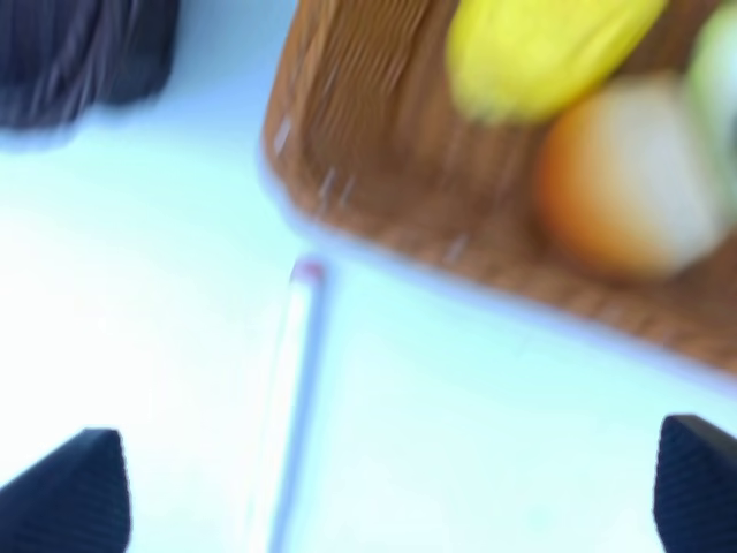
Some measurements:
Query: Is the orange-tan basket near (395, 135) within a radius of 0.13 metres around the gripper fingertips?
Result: No.
